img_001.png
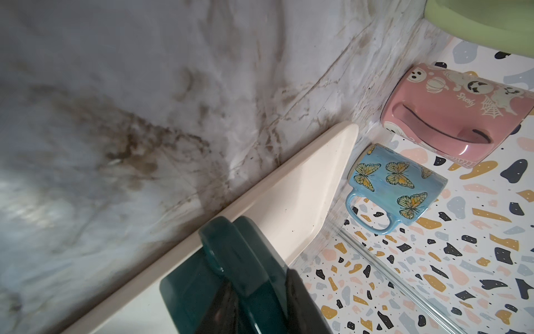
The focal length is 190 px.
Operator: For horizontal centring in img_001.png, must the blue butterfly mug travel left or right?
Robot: left
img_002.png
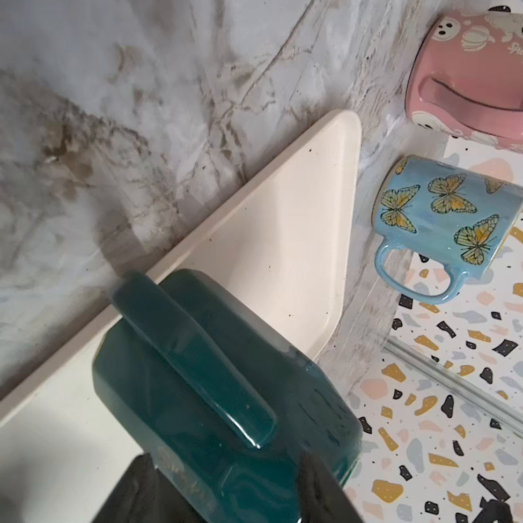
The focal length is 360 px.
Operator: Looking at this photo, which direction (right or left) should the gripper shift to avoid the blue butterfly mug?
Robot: left
